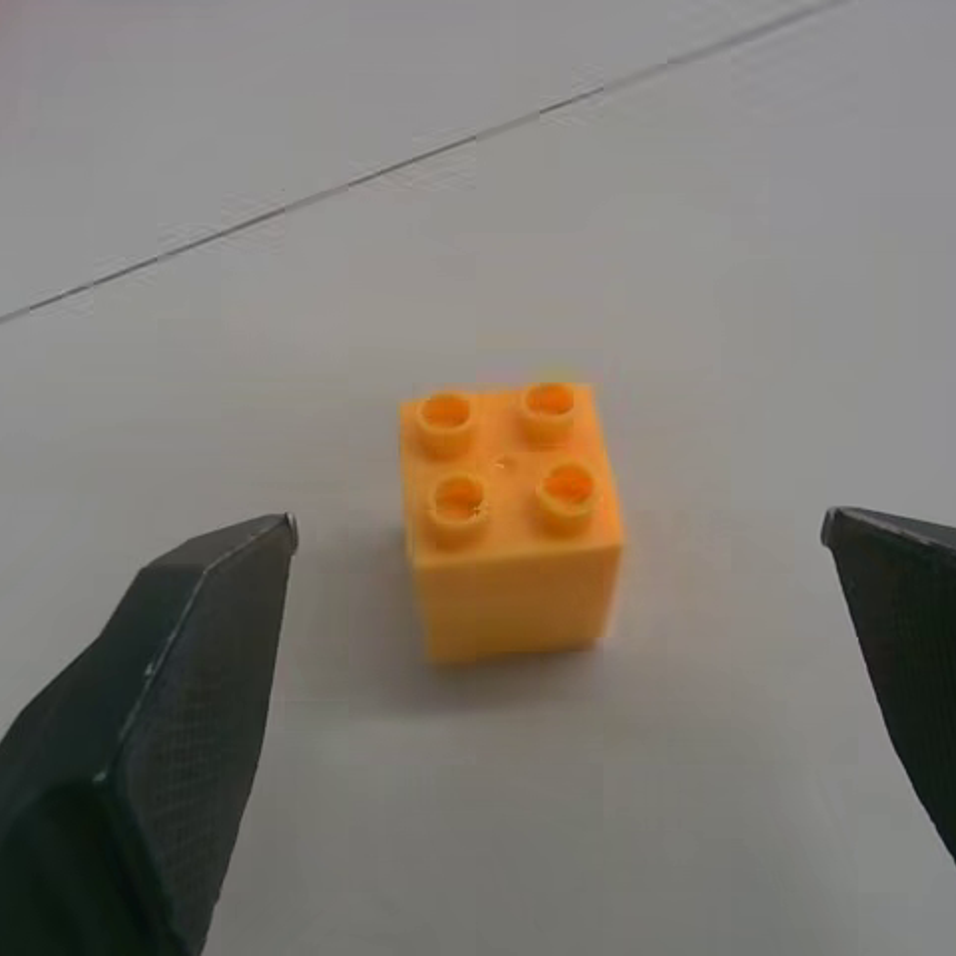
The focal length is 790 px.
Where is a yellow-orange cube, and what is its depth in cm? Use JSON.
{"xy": [506, 520], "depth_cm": 10.5}
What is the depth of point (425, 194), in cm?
19.8
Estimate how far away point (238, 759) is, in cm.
7.8
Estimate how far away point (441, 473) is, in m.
0.11
